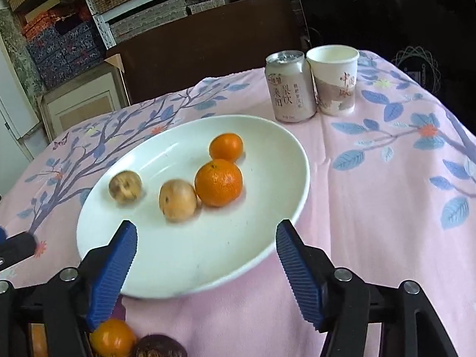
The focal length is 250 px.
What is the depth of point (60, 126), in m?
1.306
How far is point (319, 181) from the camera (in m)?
0.241
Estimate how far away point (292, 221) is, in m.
0.176
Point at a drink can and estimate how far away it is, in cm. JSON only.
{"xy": [289, 79], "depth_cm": 30.2}
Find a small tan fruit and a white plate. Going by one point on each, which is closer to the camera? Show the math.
Small tan fruit: at (177, 201), depth ≈ 24.7 cm
White plate: at (200, 253), depth ≈ 21.6 cm
Compare the depths: 21.6 < 24.7
Closer to the camera: white plate
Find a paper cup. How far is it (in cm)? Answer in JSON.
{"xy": [333, 65], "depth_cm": 26.6}
